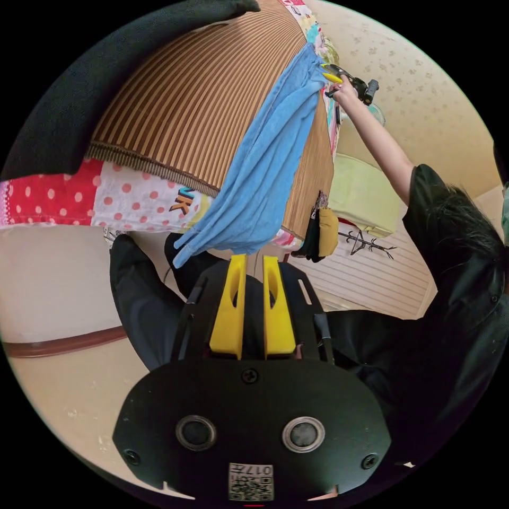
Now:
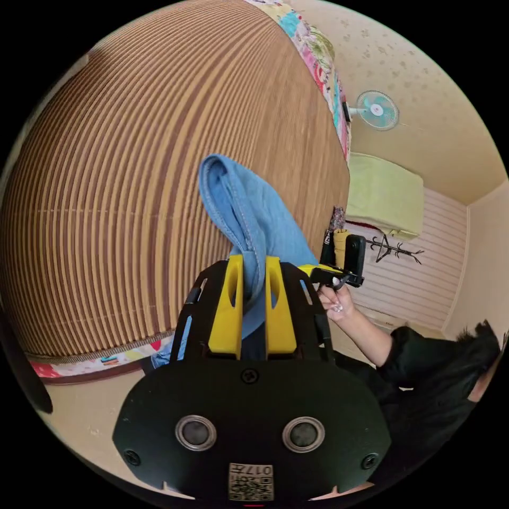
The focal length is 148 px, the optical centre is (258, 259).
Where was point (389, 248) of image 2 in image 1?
[364, 242]
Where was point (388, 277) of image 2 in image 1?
[361, 269]
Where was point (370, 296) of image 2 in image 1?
[344, 286]
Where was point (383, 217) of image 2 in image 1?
[359, 213]
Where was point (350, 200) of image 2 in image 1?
[331, 195]
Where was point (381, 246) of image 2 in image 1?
[356, 240]
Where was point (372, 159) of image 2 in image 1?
[355, 162]
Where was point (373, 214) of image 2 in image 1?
[350, 210]
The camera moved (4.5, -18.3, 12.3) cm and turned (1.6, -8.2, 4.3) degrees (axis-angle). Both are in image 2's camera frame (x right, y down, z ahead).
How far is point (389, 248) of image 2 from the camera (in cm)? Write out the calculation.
Match in image 1: (364, 242)
Lens distortion: too large to triangulate
Depth ≈ 161.7 cm
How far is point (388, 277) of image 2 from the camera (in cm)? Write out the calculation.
Match in image 1: (361, 269)
Lens distortion: too large to triangulate
Depth ≈ 173.2 cm
